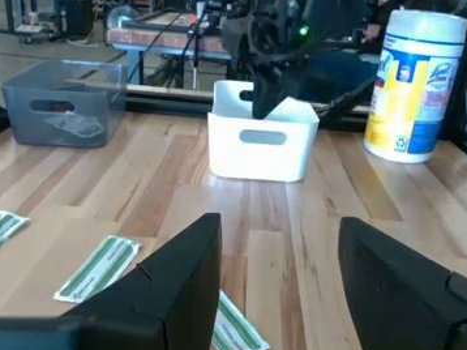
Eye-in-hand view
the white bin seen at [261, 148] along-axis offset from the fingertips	40 cm.
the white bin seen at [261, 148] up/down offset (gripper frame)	Down: 10 cm.
